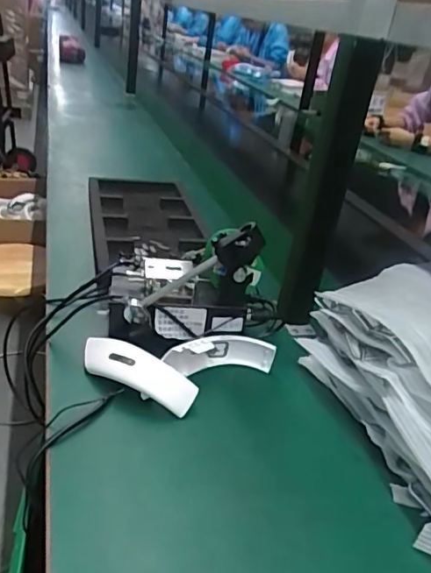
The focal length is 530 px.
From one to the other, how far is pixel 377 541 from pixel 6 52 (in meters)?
2.172

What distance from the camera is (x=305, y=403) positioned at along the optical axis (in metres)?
0.671

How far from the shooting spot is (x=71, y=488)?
51.3 cm

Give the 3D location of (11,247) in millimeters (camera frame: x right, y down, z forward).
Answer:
(-611, -117, 1583)

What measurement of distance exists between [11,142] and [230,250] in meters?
2.233

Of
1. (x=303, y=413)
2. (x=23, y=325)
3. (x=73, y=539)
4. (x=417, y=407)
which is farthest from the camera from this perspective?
(x=23, y=325)

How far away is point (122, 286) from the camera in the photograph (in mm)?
724

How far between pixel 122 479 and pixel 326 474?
221mm

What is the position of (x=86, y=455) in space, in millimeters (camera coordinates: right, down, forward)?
(-138, 181, 556)

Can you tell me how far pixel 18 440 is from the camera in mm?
1549

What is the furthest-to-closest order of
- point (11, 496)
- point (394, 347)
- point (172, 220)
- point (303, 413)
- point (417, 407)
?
point (11, 496) > point (172, 220) > point (303, 413) > point (394, 347) > point (417, 407)

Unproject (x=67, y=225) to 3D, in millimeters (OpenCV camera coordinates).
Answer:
(-300, -123, 1071)

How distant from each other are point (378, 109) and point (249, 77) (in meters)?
0.899

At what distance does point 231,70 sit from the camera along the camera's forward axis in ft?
8.914

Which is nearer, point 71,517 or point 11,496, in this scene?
point 71,517

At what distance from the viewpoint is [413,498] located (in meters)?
0.542

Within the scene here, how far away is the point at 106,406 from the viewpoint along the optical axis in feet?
2.013

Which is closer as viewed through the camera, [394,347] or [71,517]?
[71,517]

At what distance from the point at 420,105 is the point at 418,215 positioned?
0.526 metres

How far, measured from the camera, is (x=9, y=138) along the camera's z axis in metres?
2.549

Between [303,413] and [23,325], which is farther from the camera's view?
[23,325]

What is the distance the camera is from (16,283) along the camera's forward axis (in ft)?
4.604

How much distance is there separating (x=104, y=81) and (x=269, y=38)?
74.5cm
